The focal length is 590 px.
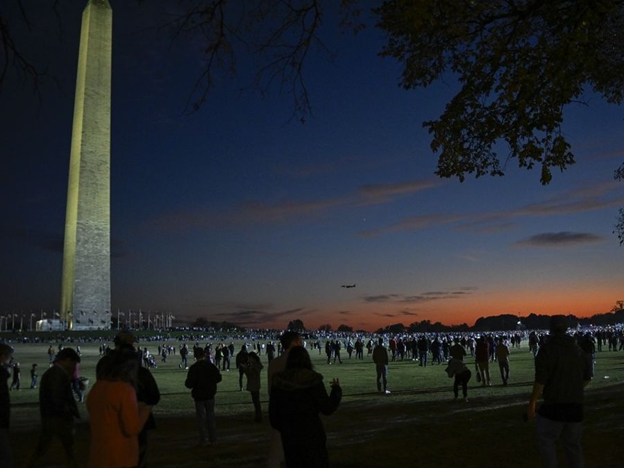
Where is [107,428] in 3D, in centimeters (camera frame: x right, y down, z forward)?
(-142, 136, 415)

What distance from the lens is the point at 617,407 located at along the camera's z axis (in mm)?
11712

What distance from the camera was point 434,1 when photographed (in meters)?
6.42

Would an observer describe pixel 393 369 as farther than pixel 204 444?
Yes

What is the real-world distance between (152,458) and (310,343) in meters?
67.7

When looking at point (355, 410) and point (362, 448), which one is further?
point (355, 410)

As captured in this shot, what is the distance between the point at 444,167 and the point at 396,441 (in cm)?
440

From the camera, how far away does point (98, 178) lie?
2119 inches

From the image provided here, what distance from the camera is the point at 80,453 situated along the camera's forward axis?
9.53 m

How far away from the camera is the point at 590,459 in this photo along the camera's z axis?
24.5 feet

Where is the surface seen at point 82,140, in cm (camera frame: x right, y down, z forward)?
(-2007, -816, 5205)

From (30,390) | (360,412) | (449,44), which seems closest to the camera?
(449,44)

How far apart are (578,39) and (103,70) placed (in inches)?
2058

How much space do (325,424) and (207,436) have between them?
2.45 metres

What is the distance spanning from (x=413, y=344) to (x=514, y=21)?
32553mm

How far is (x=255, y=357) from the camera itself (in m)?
13.0

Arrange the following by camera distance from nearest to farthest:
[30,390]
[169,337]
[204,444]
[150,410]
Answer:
[150,410] < [204,444] < [30,390] < [169,337]

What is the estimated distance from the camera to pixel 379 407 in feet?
46.3

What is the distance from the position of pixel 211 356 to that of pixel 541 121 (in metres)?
39.5

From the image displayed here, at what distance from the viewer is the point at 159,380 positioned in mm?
25302

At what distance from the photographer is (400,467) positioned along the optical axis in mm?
7489

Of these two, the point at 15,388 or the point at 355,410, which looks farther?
the point at 15,388

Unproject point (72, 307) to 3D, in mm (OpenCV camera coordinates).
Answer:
(-22259, 6887, 55359)
